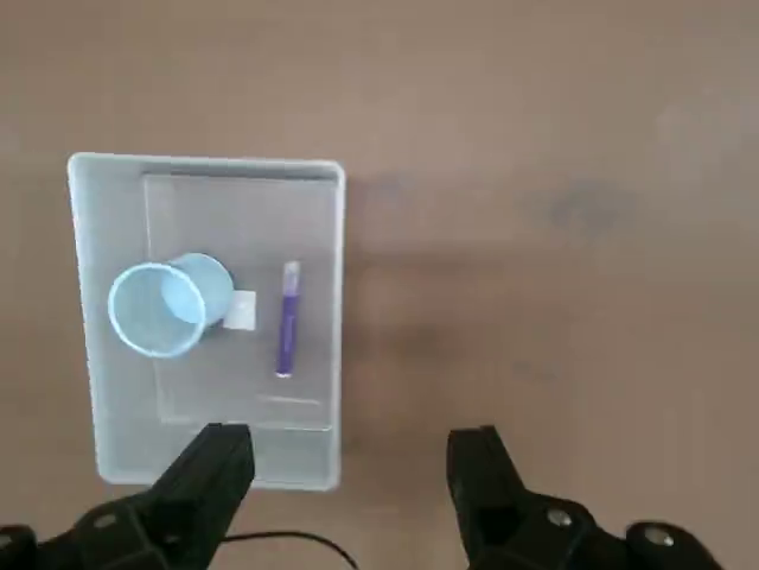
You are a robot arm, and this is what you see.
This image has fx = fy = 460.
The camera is 19.9 inches above the table.
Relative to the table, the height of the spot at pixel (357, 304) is 0.0 inches.
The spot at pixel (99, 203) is 2.7 inches above the table.
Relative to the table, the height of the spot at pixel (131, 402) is 1.7 inches.
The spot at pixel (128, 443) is 2.3 inches above the table.
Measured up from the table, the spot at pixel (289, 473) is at 3.3 inches.
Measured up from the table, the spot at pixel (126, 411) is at 2.1 inches.
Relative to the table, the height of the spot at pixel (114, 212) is 1.9 inches.
